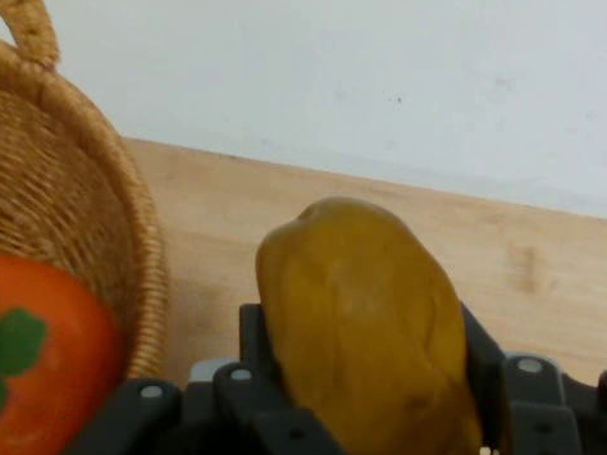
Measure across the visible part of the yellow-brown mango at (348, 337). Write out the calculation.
True size: about 4.1 cm
Edges: (273, 350), (463, 319)
Size in pixels = sqrt((463 - 273)^2 + (350 - 319)^2) = 193 px
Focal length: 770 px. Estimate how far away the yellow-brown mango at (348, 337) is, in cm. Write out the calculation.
Depth = focal length * true size / size in pixels = 770 * 4.1 / 193 = 16.4 cm
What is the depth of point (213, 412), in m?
0.14
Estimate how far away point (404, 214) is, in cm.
37.0
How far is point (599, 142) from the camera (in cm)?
40.0
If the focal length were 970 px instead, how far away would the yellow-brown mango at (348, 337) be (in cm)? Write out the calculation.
Depth = focal length * true size / size in pixels = 970 * 4.1 / 193 = 20.6 cm
